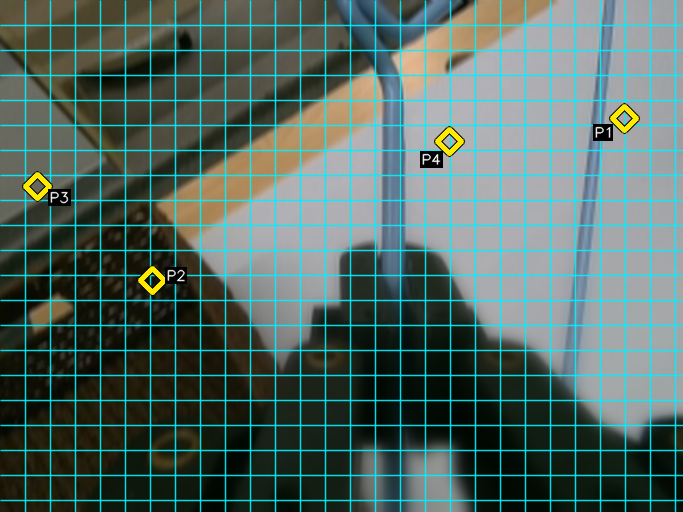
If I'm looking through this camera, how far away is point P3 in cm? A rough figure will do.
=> 130 cm.
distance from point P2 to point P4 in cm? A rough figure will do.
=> 29 cm or so.
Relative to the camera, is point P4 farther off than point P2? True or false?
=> True
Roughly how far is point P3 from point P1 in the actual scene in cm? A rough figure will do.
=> Roughly 142 cm in a straight line.
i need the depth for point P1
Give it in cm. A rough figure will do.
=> Somewhere near 42 cm.
